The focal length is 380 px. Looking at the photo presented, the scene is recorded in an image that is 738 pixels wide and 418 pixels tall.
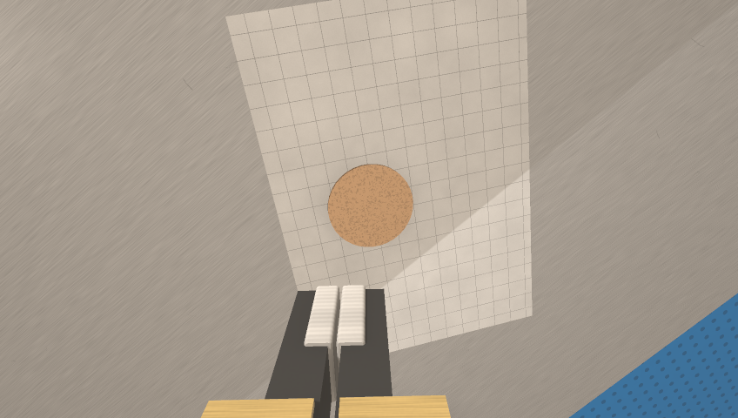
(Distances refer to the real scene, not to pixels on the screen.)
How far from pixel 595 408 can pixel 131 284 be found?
1857mm

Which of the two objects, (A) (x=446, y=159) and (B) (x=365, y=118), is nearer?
(B) (x=365, y=118)

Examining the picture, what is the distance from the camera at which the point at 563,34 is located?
38.3 cm

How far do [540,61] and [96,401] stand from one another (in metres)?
0.60

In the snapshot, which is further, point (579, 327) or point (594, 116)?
point (579, 327)

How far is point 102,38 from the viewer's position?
318 millimetres

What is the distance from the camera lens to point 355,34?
35.0 centimetres

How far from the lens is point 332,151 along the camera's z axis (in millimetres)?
380

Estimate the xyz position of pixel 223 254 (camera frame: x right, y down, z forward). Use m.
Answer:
(-0.151, 0.047, 0.395)

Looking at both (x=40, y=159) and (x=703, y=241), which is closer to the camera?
(x=40, y=159)

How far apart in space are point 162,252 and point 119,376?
158mm

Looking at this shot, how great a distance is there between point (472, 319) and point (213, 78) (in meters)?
0.39

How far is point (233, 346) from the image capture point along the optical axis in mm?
431

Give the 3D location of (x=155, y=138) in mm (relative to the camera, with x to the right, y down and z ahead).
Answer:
(-196, -64, 349)

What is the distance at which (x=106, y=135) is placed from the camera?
1.121 ft

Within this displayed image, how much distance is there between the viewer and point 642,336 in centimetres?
53.7

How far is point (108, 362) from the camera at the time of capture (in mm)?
411
